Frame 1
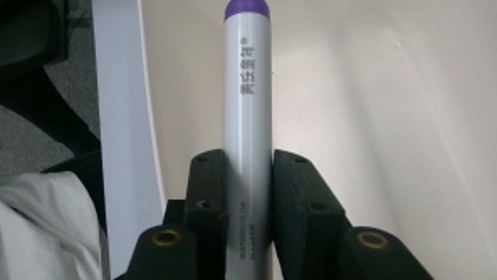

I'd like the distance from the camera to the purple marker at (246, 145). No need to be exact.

about 9 centimetres

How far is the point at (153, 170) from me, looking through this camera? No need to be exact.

about 32 centimetres

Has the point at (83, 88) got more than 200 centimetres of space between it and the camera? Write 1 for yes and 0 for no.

0

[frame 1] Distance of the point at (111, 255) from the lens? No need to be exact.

about 30 centimetres

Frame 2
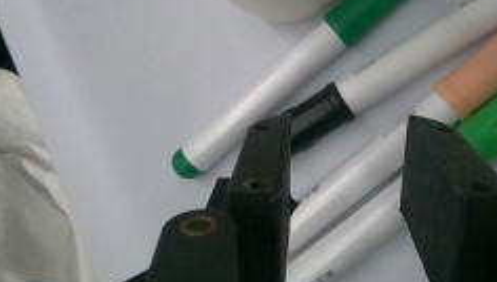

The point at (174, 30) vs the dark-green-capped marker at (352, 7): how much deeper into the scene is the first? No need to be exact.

about 6 centimetres

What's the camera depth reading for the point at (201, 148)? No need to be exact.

about 20 centimetres

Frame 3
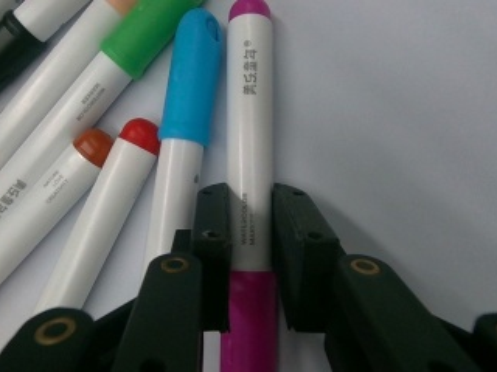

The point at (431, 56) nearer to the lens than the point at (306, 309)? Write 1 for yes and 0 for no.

0

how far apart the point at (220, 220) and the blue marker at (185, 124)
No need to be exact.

about 5 centimetres

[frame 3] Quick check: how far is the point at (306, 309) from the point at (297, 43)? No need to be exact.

about 9 centimetres

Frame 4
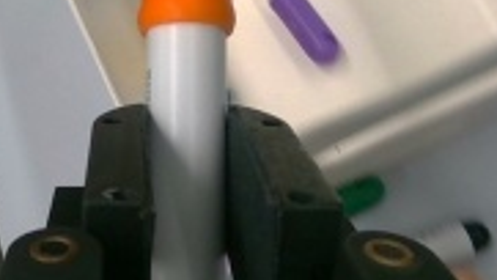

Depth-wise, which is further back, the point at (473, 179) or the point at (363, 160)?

the point at (473, 179)

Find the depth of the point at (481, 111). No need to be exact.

about 26 centimetres

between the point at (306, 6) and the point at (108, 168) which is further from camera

the point at (306, 6)

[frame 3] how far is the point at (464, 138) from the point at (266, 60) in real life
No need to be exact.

about 7 centimetres

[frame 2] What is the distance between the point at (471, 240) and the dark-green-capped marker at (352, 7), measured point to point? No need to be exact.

about 13 centimetres

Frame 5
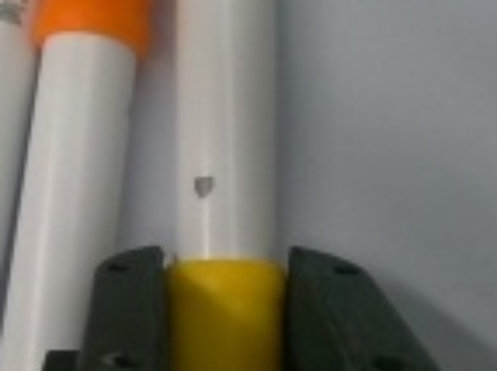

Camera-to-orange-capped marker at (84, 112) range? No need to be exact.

about 12 centimetres

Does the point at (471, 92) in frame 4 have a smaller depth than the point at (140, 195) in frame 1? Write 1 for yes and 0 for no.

1

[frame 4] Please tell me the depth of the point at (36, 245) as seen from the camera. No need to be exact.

about 7 centimetres

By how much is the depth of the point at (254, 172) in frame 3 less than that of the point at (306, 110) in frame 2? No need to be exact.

9 centimetres

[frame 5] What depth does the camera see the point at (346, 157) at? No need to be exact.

about 12 centimetres

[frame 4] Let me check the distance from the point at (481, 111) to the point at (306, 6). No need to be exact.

about 10 centimetres

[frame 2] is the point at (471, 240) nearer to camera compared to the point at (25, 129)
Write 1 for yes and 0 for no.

1

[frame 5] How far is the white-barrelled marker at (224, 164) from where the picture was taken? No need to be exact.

about 11 centimetres

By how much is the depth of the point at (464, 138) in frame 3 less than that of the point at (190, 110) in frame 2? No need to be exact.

11 centimetres

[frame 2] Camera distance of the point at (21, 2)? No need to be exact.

about 28 centimetres

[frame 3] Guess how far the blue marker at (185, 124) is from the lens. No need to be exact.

about 11 centimetres

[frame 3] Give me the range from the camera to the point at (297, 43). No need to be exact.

about 12 centimetres

